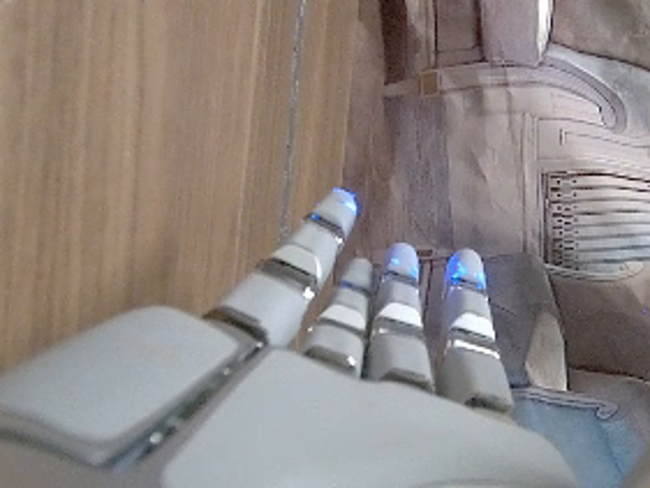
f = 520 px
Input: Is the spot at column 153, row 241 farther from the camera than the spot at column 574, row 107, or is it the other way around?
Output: Looks like the spot at column 574, row 107.
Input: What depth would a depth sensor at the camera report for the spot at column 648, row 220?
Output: 52.6 centimeters or so.
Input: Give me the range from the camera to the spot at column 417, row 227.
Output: The camera is 59.4 centimeters from the spot at column 417, row 227.
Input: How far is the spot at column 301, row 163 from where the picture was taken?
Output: 43.1 centimeters from the camera.
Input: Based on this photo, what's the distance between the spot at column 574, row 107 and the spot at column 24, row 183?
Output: Best guess: 55.2 centimeters.
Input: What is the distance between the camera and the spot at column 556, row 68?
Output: 56.2 centimeters, roughly.
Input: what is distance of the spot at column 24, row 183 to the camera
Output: Roughly 15.2 centimeters from the viewpoint.
